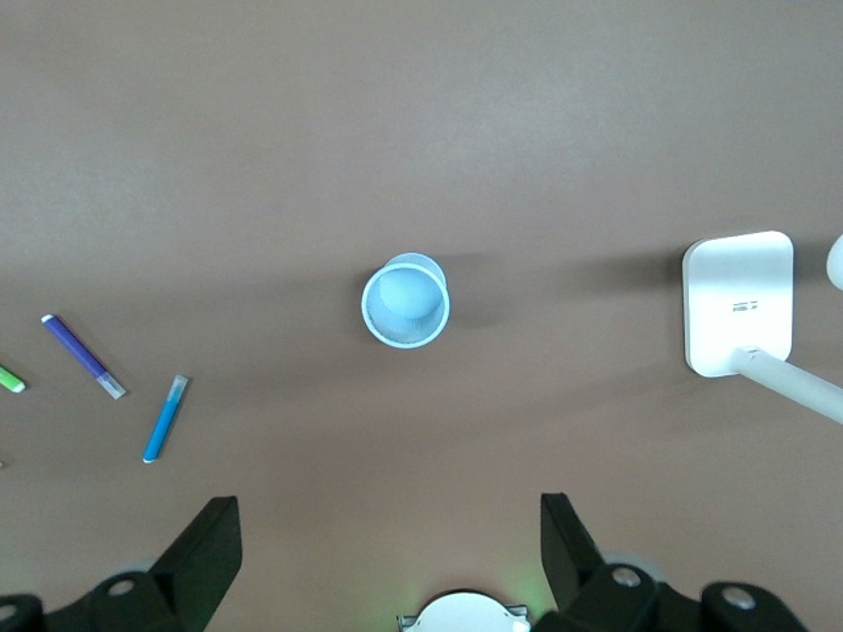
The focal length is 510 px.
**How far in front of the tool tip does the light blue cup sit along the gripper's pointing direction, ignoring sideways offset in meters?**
0.446 meters

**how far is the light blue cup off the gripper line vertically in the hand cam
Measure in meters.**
Up by 0.026 meters

